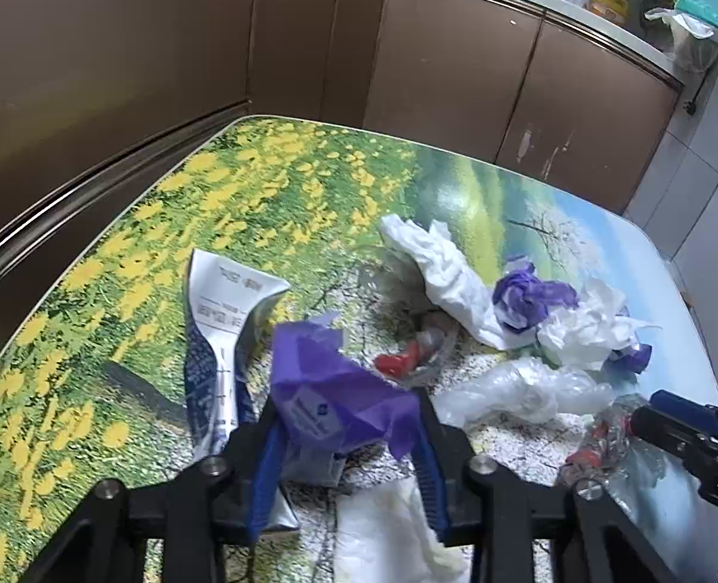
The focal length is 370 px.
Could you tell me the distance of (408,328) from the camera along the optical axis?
21.9 cm

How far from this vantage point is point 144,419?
0.15 meters

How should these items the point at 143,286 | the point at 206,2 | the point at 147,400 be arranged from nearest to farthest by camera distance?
1. the point at 147,400
2. the point at 143,286
3. the point at 206,2

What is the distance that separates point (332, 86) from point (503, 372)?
878 millimetres

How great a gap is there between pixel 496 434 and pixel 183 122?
546 mm

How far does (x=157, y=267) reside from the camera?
0.22 m

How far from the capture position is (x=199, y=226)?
0.26 m

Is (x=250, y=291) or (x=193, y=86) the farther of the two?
(x=193, y=86)

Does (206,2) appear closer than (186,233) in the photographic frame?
No

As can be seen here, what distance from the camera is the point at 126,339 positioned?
179 millimetres

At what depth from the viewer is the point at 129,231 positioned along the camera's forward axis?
9.61 inches

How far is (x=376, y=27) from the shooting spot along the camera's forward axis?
0.88 m

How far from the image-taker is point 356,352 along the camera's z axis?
201 millimetres

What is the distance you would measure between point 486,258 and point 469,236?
0.03 meters

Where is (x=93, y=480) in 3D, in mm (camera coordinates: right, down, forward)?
(-124, 89, 121)

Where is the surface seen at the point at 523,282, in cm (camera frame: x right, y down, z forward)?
(10.4, -0.6, 21.4)

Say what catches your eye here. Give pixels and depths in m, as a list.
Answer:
- purple wrapper [336,381]: 0.098 m

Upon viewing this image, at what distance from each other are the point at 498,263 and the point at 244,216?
8.07 inches
